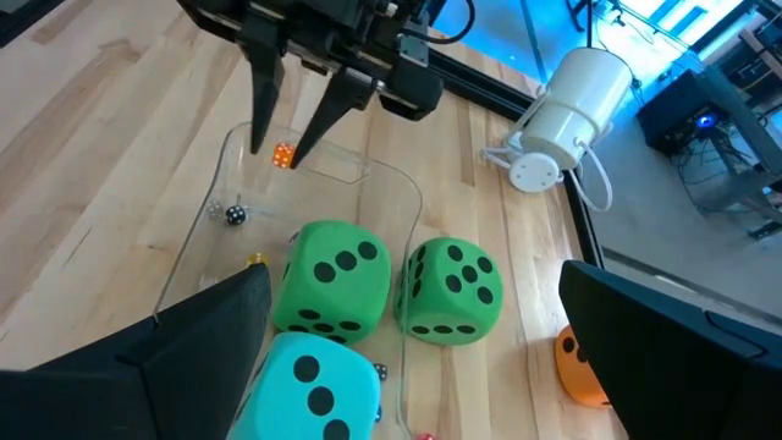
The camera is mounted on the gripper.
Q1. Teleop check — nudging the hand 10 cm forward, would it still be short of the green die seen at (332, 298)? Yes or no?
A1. yes

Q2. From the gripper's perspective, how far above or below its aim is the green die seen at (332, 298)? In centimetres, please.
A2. down: 9.9 cm

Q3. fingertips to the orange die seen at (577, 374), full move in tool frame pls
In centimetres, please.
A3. right: 19.0 cm / down: 24.3 cm / forward: 23.8 cm

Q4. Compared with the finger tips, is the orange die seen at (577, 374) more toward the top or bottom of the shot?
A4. bottom

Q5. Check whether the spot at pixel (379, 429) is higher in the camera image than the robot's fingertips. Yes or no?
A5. no

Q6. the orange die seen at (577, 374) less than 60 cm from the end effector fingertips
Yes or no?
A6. yes

